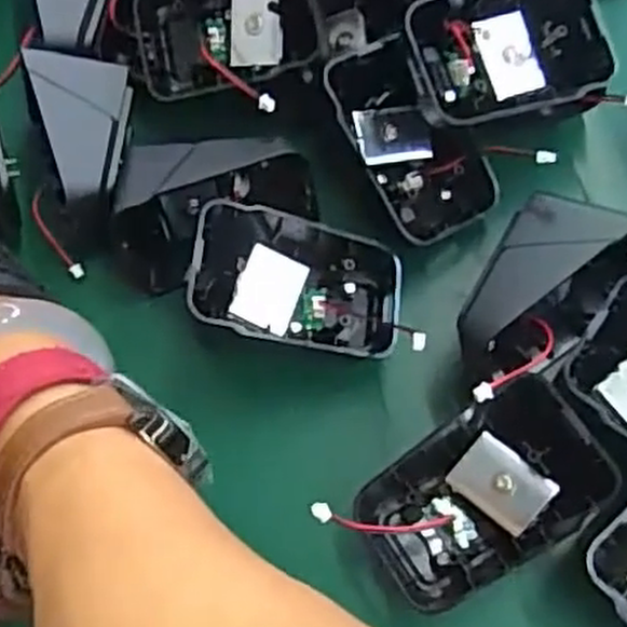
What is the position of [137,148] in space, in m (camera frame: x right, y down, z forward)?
(-0.062, -0.058, 0.299)

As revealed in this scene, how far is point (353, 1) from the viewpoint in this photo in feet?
1.047

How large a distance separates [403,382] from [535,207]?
0.243ft

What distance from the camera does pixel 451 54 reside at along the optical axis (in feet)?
0.950

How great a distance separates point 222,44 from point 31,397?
0.176 m

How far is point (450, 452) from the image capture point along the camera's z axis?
261 mm

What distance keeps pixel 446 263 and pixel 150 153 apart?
0.112 meters

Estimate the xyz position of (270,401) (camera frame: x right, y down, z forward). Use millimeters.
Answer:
(-16, 32, 301)

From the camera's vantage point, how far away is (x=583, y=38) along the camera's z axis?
0.290 m

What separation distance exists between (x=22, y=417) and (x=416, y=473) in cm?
12.6

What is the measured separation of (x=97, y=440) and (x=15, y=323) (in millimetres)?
60

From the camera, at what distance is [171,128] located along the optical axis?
0.305 metres

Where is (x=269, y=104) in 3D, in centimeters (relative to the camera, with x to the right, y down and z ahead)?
(-1.5, -7.0, 28.5)

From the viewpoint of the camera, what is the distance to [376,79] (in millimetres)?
297

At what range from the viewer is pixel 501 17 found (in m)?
0.293

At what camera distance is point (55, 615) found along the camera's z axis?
0.149 meters

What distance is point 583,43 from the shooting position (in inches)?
11.37
